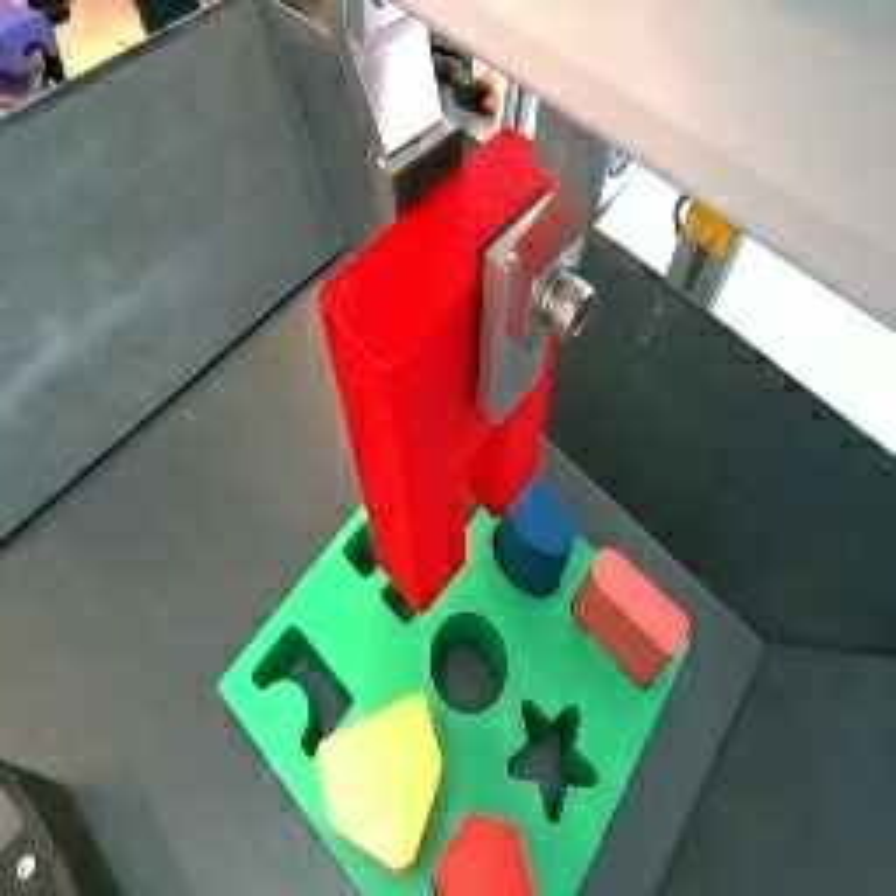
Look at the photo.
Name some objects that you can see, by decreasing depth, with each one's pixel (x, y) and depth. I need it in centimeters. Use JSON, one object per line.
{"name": "green shape sorting board", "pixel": [547, 663], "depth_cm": 36.8}
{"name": "yellow block", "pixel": [379, 775], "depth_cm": 29.1}

